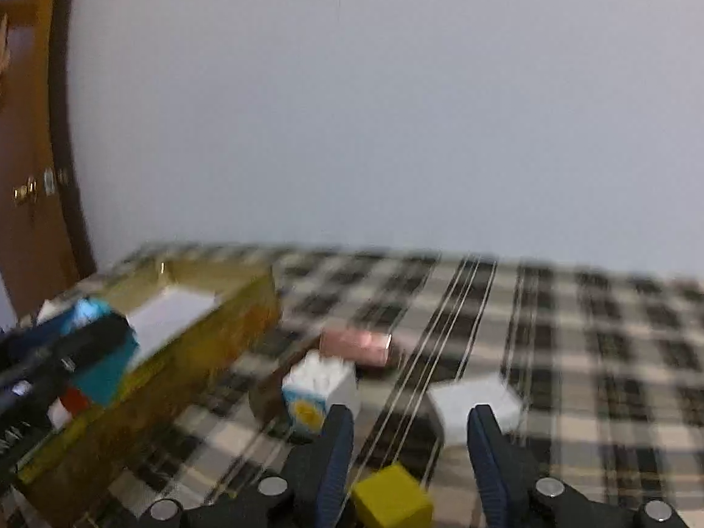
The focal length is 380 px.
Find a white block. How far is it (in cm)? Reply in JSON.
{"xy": [452, 400], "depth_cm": 20.6}
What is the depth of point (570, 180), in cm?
37.4
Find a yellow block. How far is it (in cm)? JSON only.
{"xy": [395, 507], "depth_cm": 13.9}
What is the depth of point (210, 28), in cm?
37.3
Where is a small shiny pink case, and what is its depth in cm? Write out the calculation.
Position in the image: (367, 348)
Opposite edges: (320, 342), (390, 351)
Size in pixels = sqrt((390 - 320)^2 + (351 - 342)^2) = 71 px
True size: about 4.0 cm
Depth = focal length * true size / size in pixels = 380 * 4.0 / 71 = 21.4 cm
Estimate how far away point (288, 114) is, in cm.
42.3
